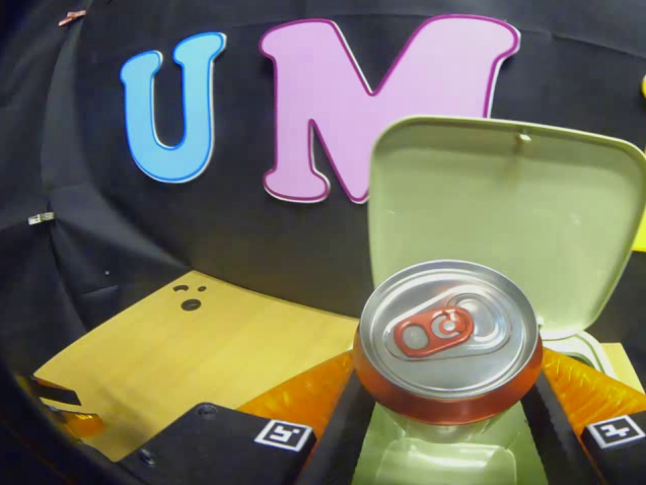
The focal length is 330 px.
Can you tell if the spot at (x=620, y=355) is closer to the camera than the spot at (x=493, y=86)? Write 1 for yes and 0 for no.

0

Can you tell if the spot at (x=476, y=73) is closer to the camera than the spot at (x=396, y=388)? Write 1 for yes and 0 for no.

0

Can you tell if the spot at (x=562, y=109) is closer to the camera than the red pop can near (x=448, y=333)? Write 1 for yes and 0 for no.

0

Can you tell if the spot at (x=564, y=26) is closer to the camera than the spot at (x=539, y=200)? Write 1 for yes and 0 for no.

0

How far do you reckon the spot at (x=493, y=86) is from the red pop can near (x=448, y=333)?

342 mm.

